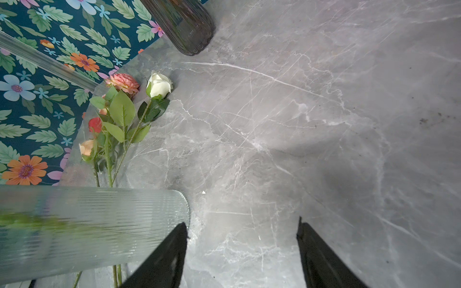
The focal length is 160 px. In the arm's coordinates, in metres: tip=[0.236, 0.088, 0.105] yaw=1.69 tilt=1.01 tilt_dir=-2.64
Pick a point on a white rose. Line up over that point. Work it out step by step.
White rose: pixel (159, 83)
Where the gripper would land: (287, 225)
Gap right in the image ~ -0.229 m
Gap up in the image ~ 0.255 m
Image right, in the arm's axes = (cos(yaw), sin(yaw)) = (cos(1.69), sin(1.69)) = (-0.119, 0.993)
Image up, in the arm's axes = (-sin(yaw), cos(yaw)) = (-0.993, -0.119)
Move = gap right * image right + gap up * image up = -0.229 * (-0.119, 0.993) + 0.255 * (-0.993, -0.119) = (-0.226, -0.258) m
Goal = tip + move = (0.236, 0.088) + (-0.226, -0.258) = (0.010, -0.170) m
Distance to move = sqrt((-0.226)**2 + (-0.258)**2) = 0.343 m
Lined up already (within 0.02 m)? 0.343 >= 0.02, so no
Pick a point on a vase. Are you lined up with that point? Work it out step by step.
Vase: pixel (183, 18)
Where the gripper would land: (287, 225)
Gap right in the image ~ -0.136 m
Gap up in the image ~ 0.337 m
Image right, in the arm's axes = (cos(yaw), sin(yaw)) = (cos(1.69), sin(1.69)) = (-0.119, 0.993)
Image up, in the arm's axes = (-sin(yaw), cos(yaw)) = (-0.993, -0.119)
Move = gap right * image right + gap up * image up = -0.136 * (-0.119, 0.993) + 0.337 * (-0.993, -0.119) = (-0.318, -0.175) m
Goal = tip + move = (0.236, 0.088) + (-0.318, -0.175) = (-0.082, -0.087) m
Distance to move = sqrt((-0.318)**2 + (-0.175)**2) = 0.363 m
Lined up (within 0.02 m)? 0.363 >= 0.02, so no
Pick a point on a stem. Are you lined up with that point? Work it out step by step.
Stem: pixel (149, 103)
Where the gripper would land: (287, 225)
Gap right in the image ~ -0.273 m
Gap up in the image ~ 0.230 m
Image right, in the arm's axes = (cos(yaw), sin(yaw)) = (cos(1.69), sin(1.69)) = (-0.119, 0.993)
Image up, in the arm's axes = (-sin(yaw), cos(yaw)) = (-0.993, -0.119)
Move = gap right * image right + gap up * image up = -0.273 * (-0.119, 0.993) + 0.230 * (-0.993, -0.119) = (-0.196, -0.298) m
Goal = tip + move = (0.236, 0.088) + (-0.196, -0.298) = (0.040, -0.210) m
Distance to move = sqrt((-0.196)**2 + (-0.298)**2) = 0.357 m
Lined up (within 0.02 m)? 0.357 >= 0.02, so no
